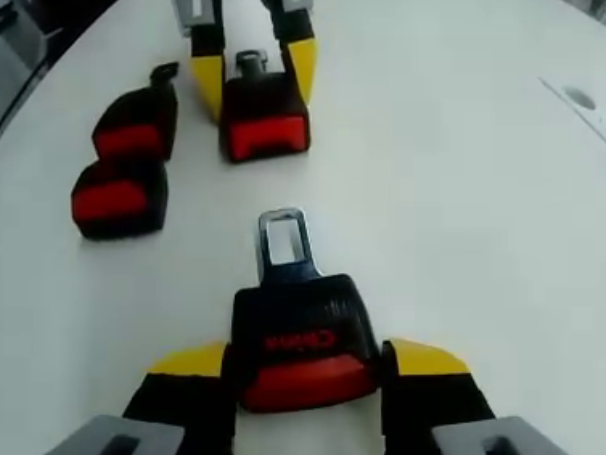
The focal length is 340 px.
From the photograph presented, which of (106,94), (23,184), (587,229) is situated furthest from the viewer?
(106,94)

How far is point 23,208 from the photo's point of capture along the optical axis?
0.638 ft

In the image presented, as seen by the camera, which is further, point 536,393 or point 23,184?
point 23,184

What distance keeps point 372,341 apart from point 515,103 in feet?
0.824

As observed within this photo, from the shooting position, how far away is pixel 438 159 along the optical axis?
200 mm

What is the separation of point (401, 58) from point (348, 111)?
0.112m

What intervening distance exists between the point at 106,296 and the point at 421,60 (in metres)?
0.322

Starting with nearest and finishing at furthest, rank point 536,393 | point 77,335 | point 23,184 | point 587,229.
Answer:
1. point 536,393
2. point 77,335
3. point 587,229
4. point 23,184

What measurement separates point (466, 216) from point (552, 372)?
97 millimetres

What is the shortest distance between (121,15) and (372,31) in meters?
0.507

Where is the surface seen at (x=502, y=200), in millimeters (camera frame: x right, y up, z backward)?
(118, 14, -177)

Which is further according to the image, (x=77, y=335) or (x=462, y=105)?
(x=462, y=105)

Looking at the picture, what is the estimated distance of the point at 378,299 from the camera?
0.483ft

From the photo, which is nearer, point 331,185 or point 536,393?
point 536,393

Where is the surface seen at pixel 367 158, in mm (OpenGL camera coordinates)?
(39, 42, -202)

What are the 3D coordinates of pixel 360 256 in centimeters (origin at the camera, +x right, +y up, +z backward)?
(2.8, -1.4, -16.1)

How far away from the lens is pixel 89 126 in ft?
0.823

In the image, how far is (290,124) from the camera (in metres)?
0.186

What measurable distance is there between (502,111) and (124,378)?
309 millimetres

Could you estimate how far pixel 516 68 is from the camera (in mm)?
283

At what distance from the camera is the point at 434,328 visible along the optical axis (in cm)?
13.7

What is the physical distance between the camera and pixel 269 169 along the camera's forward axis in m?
0.201

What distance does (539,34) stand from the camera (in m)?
0.365
